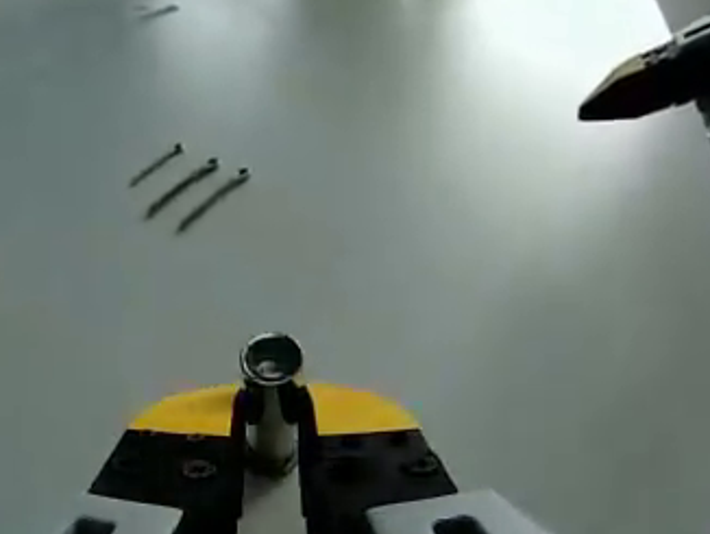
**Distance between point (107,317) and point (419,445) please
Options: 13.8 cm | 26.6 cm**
13.8 cm

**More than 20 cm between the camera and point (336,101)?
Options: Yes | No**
Yes

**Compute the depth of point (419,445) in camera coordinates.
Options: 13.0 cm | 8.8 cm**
8.8 cm

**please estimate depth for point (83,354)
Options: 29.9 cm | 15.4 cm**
15.4 cm

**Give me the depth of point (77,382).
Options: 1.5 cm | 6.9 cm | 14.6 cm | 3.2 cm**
14.6 cm

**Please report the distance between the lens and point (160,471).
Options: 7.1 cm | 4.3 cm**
7.1 cm

